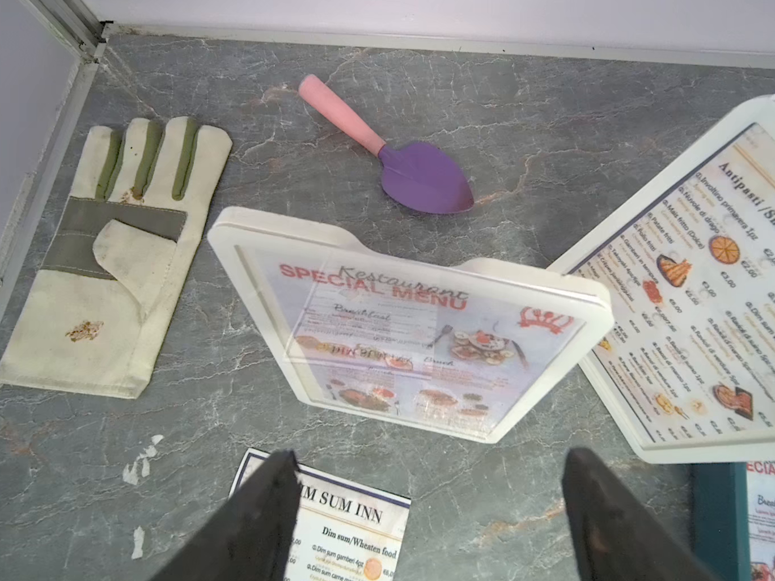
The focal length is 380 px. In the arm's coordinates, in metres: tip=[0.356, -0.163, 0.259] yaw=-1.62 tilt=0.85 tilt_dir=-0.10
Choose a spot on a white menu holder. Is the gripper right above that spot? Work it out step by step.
White menu holder: pixel (420, 345)
Going straight down, the gripper lands at: (407, 435)
Error right in the picture ≈ 0.004 m
Error up in the picture ≈ 0.045 m
Picture right, in the arm's axes = (cos(yaw), sin(yaw)) = (cos(-1.62), sin(-1.62)) = (-0.049, -0.999)
Picture up, in the arm's axes = (-sin(yaw), cos(yaw)) = (0.999, -0.049)
Move = error right * picture right + error up * picture up = 0.004 * (-0.049, -0.999) + 0.045 * (0.999, -0.049) = (0.045, -0.006) m
Goal = tip + move = (0.356, -0.163) + (0.045, -0.006) = (0.401, -0.169) m
Length of the move = sqrt(0.045^2 + (-0.006)^2) = 0.045 m
Lined up (within 0.02 m)? 0.045 >= 0.02, so no
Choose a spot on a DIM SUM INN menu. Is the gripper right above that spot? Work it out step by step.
DIM SUM INN menu: pixel (352, 520)
Going straight down, the gripper lands at: (407, 435)
Error right in the picture ≈ -0.043 m
Error up in the picture ≈ -0.058 m
Picture right, in the arm's axes = (cos(yaw), sin(yaw)) = (cos(-1.62), sin(-1.62)) = (-0.049, -0.999)
Picture up, in the arm's axes = (-sin(yaw), cos(yaw)) = (0.999, -0.049)
Move = error right * picture right + error up * picture up = -0.043 * (-0.049, -0.999) + (-0.058) * (0.999, -0.049) = (-0.056, 0.046) m
Goal = tip + move = (0.356, -0.163) + (-0.056, 0.046) = (0.300, -0.117) m
Length of the move = sqrt((-0.056)^2 + 0.046^2) = 0.072 m
Lined up (within 0.02 m)? 0.072 >= 0.02, so no
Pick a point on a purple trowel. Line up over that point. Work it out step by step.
Purple trowel: pixel (424, 180)
Going straight down, the gripper lands at: (407, 435)
Error right in the picture ≈ 0.015 m
Error up in the picture ≈ 0.225 m
Picture right, in the arm's axes = (cos(yaw), sin(yaw)) = (cos(-1.62), sin(-1.62)) = (-0.049, -0.999)
Picture up, in the arm's axes = (-sin(yaw), cos(yaw)) = (0.999, -0.049)
Move = error right * picture right + error up * picture up = 0.015 * (-0.049, -0.999) + 0.225 * (0.999, -0.049) = (0.224, -0.026) m
Goal = tip + move = (0.356, -0.163) + (0.224, -0.026) = (0.580, -0.189) m
Length of the move = sqrt(0.224^2 + (-0.026)^2) = 0.226 m
Lined up before the move (within 0.02 m)? 0.226 >= 0.02, so no
